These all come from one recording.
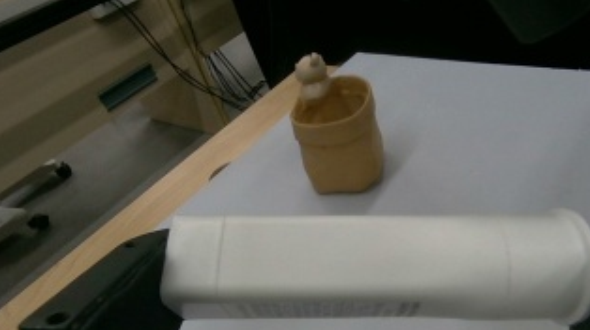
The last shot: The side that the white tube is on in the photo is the right.
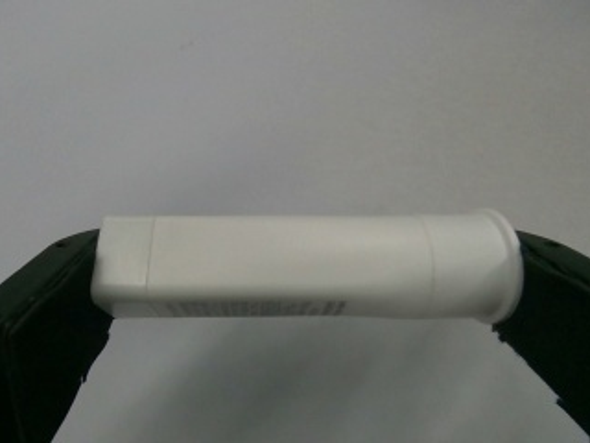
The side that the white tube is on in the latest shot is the left.
